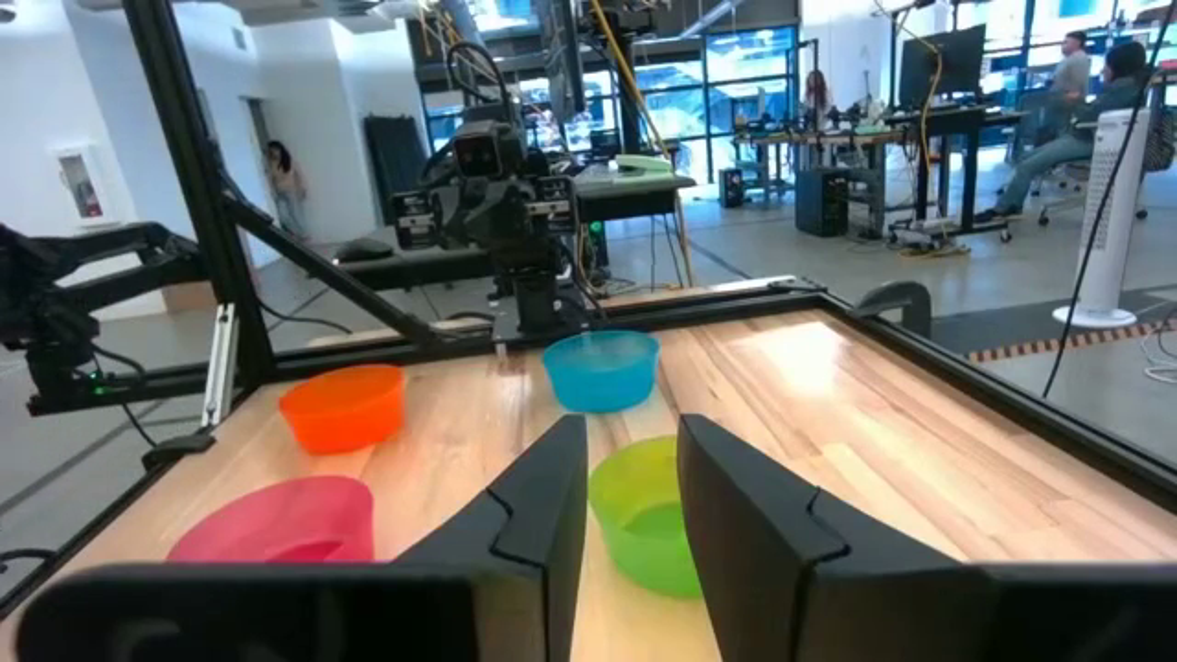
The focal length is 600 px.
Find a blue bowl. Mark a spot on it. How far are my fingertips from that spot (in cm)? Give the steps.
Where the fingertips would meet: at (641, 436), depth ≈ 10.9 cm
Blue bowl: at (611, 379), depth ≈ 55.5 cm
Forward = object depth − fingertip depth = 55.5 − 10.9 = 44.6 cm
Right of the fingertips ≈ 1.5 cm
Down from the fingertips ≈ 2.3 cm
Distance = √(forward² + right² + down²) = √(44.6² + 1.5² + 2.3²) = 44.7 cm
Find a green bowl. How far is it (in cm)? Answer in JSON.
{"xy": [635, 499], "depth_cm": 41.7}
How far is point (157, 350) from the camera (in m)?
3.971
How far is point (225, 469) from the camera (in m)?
0.537
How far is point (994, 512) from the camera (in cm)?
37.5
